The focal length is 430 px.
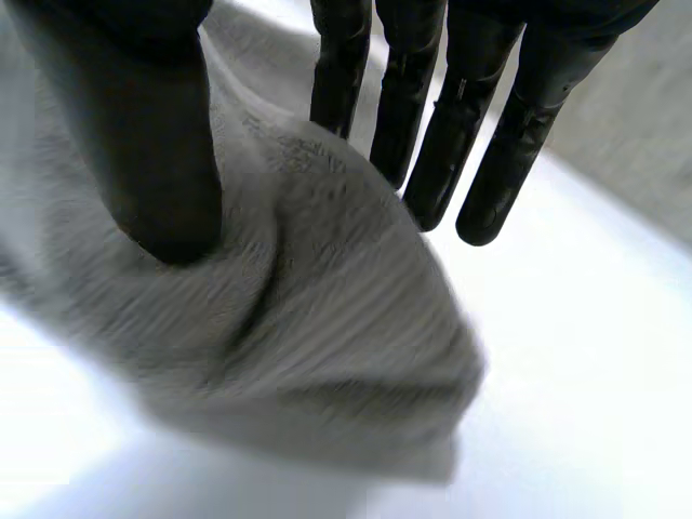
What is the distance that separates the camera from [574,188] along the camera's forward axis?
1.820 feet

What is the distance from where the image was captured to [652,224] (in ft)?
1.788

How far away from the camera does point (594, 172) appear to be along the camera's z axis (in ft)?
1.907

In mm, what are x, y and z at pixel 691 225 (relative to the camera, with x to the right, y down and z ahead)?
(430, -38, 520)

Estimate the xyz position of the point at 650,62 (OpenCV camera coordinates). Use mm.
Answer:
(377, -237, 517)

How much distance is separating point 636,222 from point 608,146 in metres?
0.107

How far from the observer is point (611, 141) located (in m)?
0.560

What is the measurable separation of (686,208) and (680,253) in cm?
5.6

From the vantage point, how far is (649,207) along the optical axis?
545 millimetres

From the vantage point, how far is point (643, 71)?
52.3 cm

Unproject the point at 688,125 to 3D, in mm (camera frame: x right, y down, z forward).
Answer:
(413, -155, 503)

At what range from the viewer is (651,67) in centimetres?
51.7

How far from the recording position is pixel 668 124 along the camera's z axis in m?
0.516

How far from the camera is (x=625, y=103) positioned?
541 millimetres

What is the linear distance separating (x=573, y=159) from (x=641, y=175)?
86 millimetres
